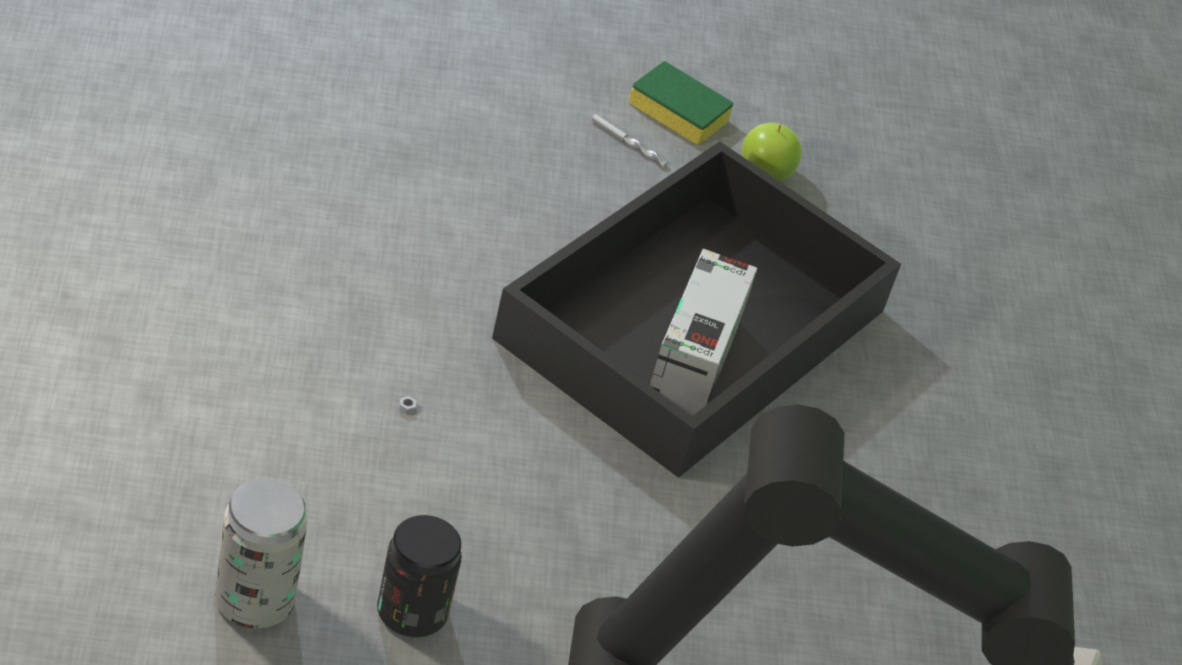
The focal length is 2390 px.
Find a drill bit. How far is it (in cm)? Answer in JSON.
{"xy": [626, 138], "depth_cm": 281.9}
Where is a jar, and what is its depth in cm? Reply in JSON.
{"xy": [261, 553], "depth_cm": 214.4}
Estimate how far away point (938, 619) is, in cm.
239.0
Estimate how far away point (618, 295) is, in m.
2.63
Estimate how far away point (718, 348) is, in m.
2.48
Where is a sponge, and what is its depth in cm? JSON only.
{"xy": [680, 102], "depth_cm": 285.0}
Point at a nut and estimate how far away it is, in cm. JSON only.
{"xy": [409, 402], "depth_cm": 246.1}
